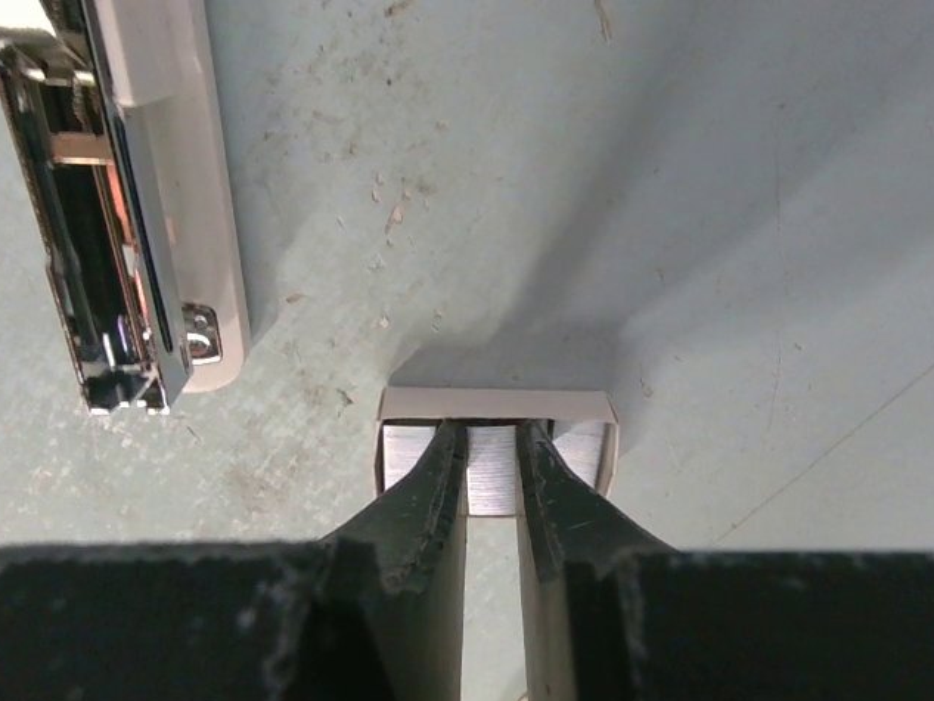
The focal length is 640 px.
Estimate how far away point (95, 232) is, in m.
0.105
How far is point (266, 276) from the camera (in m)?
0.137
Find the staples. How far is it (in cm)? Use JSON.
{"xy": [493, 484], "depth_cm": 15.2}
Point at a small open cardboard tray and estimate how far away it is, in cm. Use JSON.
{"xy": [497, 400], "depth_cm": 15.1}
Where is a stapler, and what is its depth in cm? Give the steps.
Location: (142, 194)
Edge pixels: (33, 210), (229, 182)
Size in the image = sqrt((229 - 33)^2 + (210 - 182)^2) = 198 px
True size: about 3.2 cm
Depth = focal length * true size / size in the image = 640 * 3.2 / 198 = 10.3 cm
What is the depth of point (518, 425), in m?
0.136
